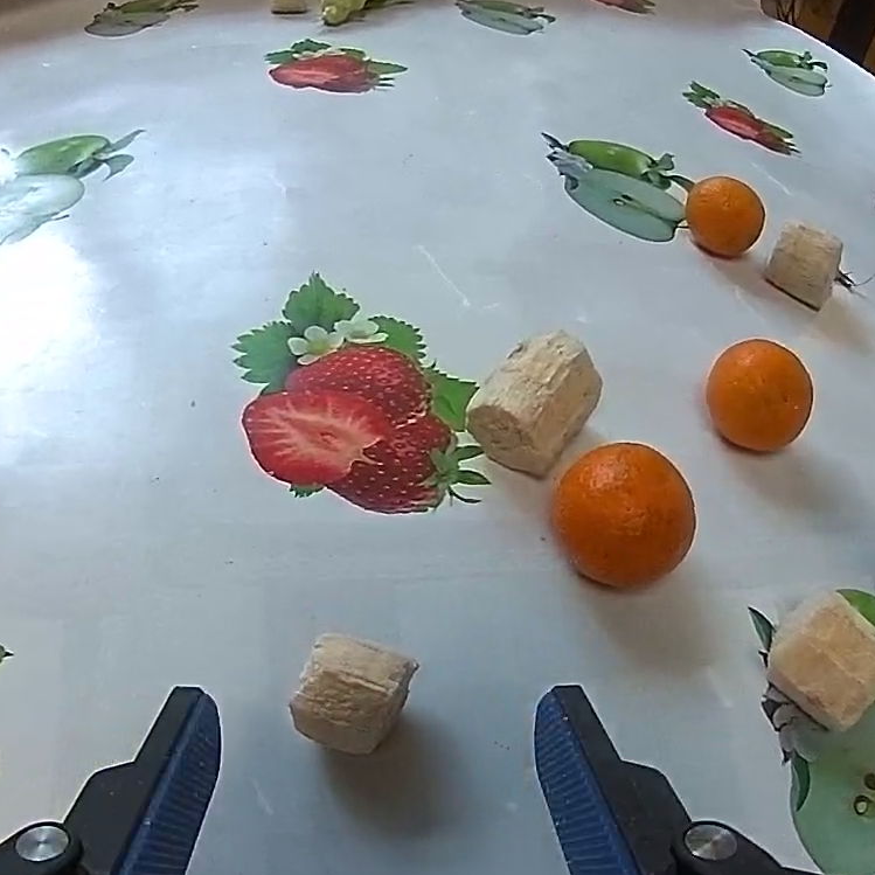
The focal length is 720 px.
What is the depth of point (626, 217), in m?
0.280
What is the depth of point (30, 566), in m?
0.171
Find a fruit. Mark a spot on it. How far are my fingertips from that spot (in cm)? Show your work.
Where the fingertips would meet: pixel (373, 704), depth ≈ 13.1 cm
Fruit: pixel (622, 501), depth ≈ 16.2 cm
Forward = object depth - fingertip depth = 16.2 - 13.1 = 3.1 cm
Right of the fingertips ≈ 5.8 cm
Down from the fingertips ≈ -3.8 cm
Straight-line distance = √(forward² + right² + down²) = √(3.1² + 5.8² + (-3.8)²) = 7.6 cm
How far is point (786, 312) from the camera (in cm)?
25.6
